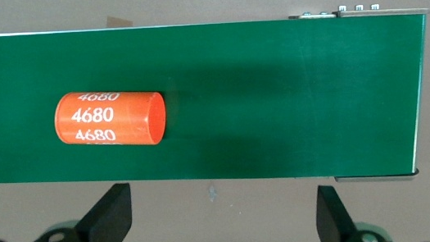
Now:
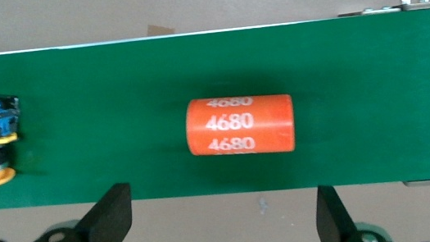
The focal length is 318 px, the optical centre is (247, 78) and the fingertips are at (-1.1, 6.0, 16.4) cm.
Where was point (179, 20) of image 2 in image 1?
[137, 14]
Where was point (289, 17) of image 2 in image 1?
[242, 16]
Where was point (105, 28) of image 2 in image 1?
[66, 17]
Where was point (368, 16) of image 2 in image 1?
[304, 21]
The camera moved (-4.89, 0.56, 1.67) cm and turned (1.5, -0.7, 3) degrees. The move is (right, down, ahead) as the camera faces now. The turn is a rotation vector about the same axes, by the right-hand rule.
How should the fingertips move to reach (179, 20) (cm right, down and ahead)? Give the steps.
Match in image 1: (137, 14)
Lens distortion: small
Corrected for the turn = (137, 14) rotated by (-1.5, 0.7, -3) degrees = (139, 29)
Shift in x = 139 - 179 = -40 px
Pixels from centre = 139 - 247 = -108 px
Depth = (focal length * move right - pixels from centre * move ahead) / shift = (318 * (-4.89) - (-108) * 1.67) / (-40) = (-1555.02 - (-180.36)) / (-40) = -1374.66 / (-40) = 34.4 cm
Right of the camera = (x - centre x) * depth / focal length = (179 - 247) * 34.4 / 318 = -7.4 cm
Down from the camera = (y - centre y) * depth / focal length = (20 - 78) * 34.4 / 318 = -6.3 cm
From the fingertips = (right, down, depth) - fingertips = (-7.4, -6.3, 34.4) - (-1.1, 6.0, 16.4) = (-6.3, -12.3, 18.0) cm
Between the fingers? no
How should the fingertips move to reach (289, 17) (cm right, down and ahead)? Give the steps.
Match in image 1: (242, 16)
Lens distortion: small
Corrected for the turn = (242, 16) rotated by (-1.5, 0.7, -3) degrees = (243, 25)
Shift in x = 243 - 289 = -46 px
Pixels from centre = 243 - 247 = -4 px
Depth = (focal length * move right - pixels from centre * move ahead) / shift = (318 * (-4.89) - (-4) * 1.67) / (-46) = (-1555.02 - (-6.68)) / (-46) = -1548.34 / (-46) = 33.7 cm
Right of the camera = (x - centre x) * depth / focal length = (289 - 247) * 33.7 / 318 = 4.5 cm
Down from the camera = (y - centre y) * depth / focal length = (17 - 78) * 33.7 / 318 = -6.5 cm
From the fingertips = (right, down, depth) - fingertips = (4.5, -6.5, 33.7) - (-1.1, 6.0, 16.4) = (5.6, -12.5, 17.3) cm
Between the fingers? no
